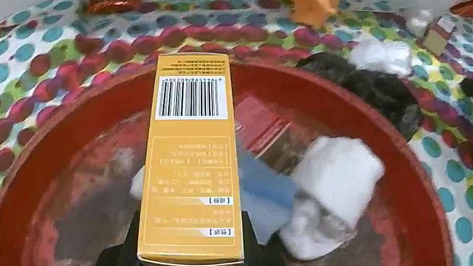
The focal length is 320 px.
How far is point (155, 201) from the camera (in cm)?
9.7
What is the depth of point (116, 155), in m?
0.258
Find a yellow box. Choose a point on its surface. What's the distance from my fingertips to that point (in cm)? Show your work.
Where the fingertips would meet: at (190, 222), depth ≈ 13.1 cm
Yellow box: at (191, 223), depth ≈ 9.2 cm
Forward = object depth - fingertip depth = 9.2 - 13.1 = -3.9 cm
Right of the fingertips ≈ 0.0 cm
Down from the fingertips ≈ -1.0 cm
Straight-line distance = √(forward² + right² + down²) = √((-3.9)² + 0.0² + (-1.0)²) = 4.0 cm
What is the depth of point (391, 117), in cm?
25.1
